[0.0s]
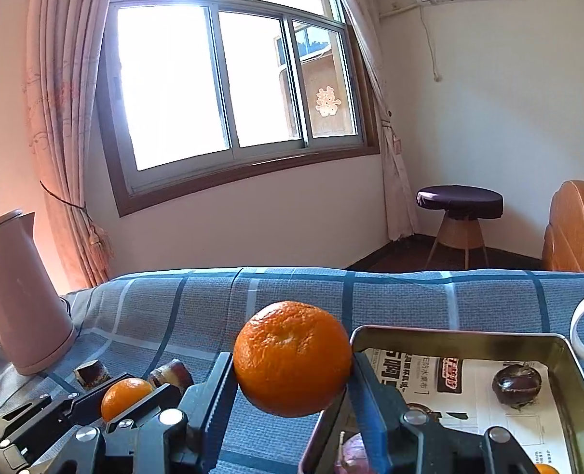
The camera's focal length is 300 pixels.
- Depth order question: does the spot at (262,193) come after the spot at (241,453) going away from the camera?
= Yes
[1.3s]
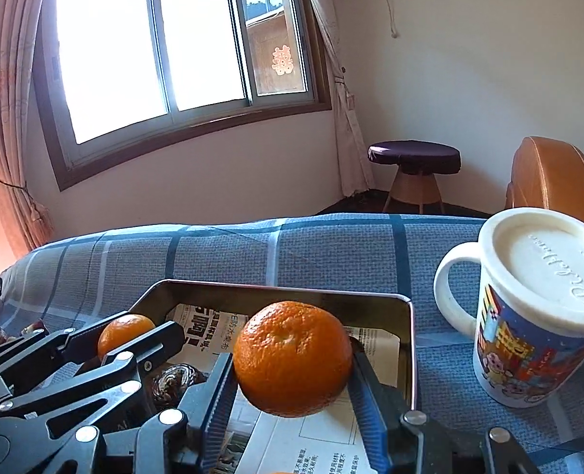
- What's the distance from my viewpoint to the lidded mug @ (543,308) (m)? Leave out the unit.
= 0.09
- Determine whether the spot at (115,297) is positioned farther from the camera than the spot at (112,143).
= No
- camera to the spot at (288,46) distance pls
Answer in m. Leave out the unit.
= 1.83
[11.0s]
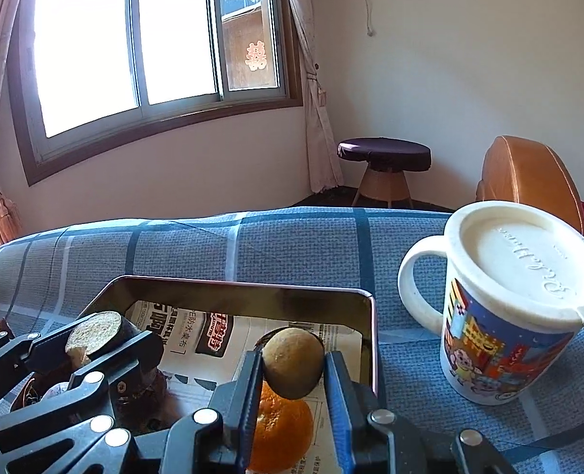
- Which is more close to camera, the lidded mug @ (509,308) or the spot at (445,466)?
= spot at (445,466)
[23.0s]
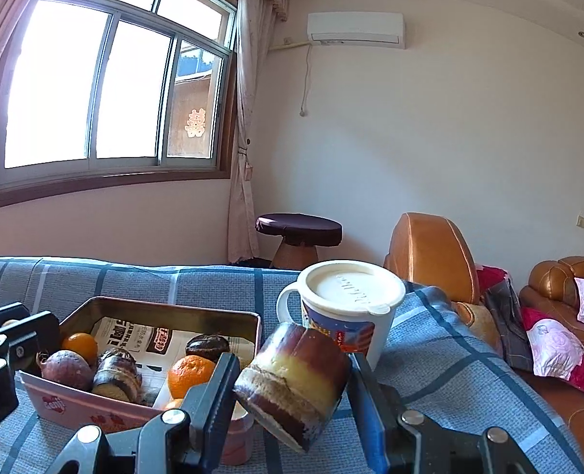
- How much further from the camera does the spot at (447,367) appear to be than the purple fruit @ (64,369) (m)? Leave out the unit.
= 0.07
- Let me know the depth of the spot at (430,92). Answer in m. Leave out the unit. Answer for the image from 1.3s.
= 1.86
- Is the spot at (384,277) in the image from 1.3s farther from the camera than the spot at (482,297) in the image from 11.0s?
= Yes
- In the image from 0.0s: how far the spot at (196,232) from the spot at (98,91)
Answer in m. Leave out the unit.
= 0.78
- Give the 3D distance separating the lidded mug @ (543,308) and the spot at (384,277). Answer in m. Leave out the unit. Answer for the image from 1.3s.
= 0.13
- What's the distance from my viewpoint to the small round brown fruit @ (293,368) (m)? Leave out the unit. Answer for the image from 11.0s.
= 0.11
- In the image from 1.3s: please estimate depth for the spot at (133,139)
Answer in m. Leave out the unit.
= 1.18
